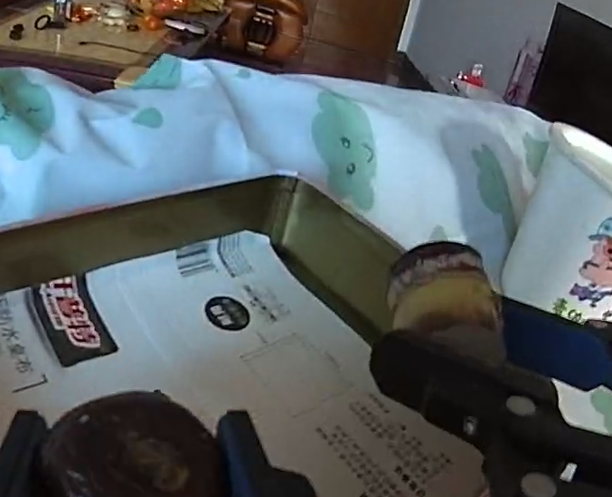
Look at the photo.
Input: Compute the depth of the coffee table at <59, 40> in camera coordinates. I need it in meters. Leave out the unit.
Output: 1.455
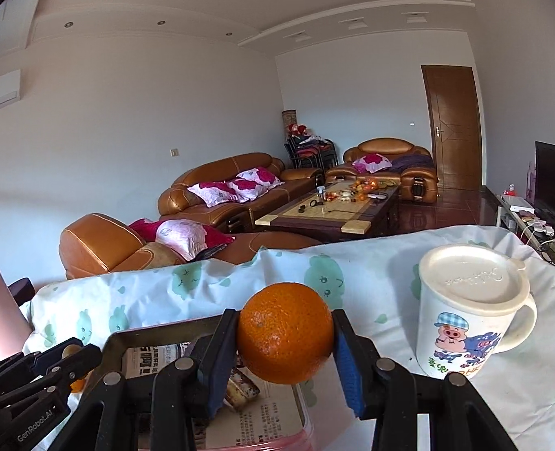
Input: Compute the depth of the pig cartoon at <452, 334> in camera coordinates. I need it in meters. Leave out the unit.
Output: 0.132
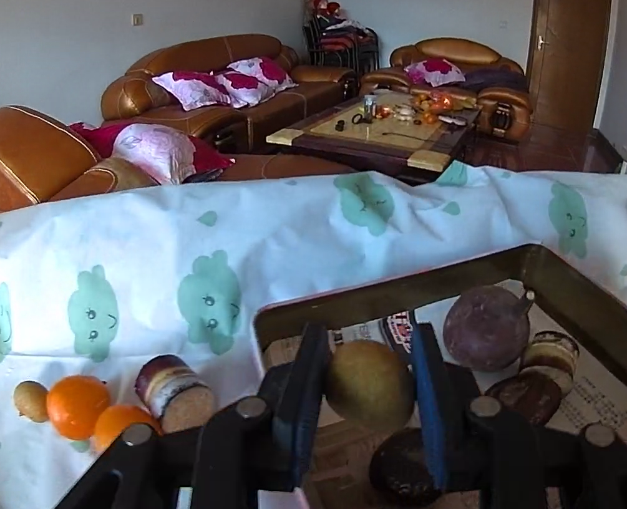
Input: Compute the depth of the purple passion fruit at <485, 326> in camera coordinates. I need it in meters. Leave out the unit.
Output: 0.179
